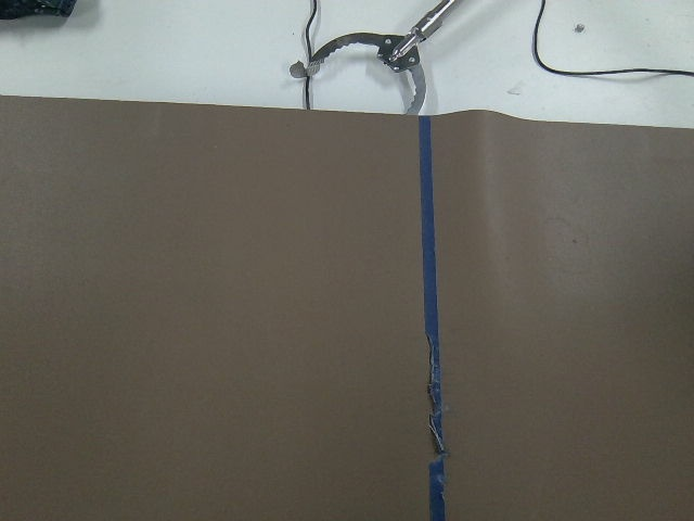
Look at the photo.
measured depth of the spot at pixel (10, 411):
0.35 metres
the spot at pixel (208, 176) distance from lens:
0.42 metres
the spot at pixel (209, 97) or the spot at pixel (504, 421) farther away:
the spot at pixel (209, 97)
